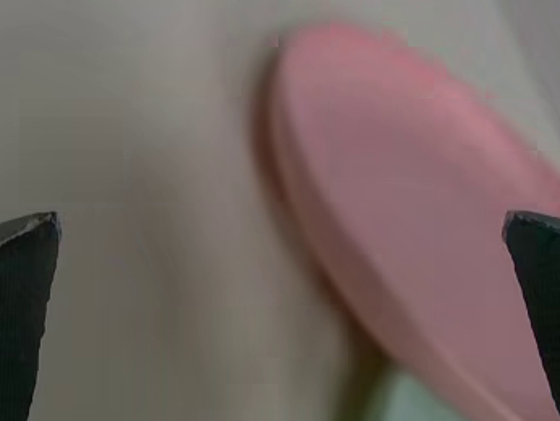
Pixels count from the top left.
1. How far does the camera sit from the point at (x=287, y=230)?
Approximately 217 millimetres
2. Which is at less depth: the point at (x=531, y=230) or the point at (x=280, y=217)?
The point at (x=531, y=230)
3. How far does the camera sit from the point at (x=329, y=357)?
Approximately 209 millimetres
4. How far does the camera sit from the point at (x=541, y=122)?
Approximately 457 millimetres
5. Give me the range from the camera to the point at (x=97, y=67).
Approximately 185 millimetres
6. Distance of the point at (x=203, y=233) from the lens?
Approximately 191 millimetres
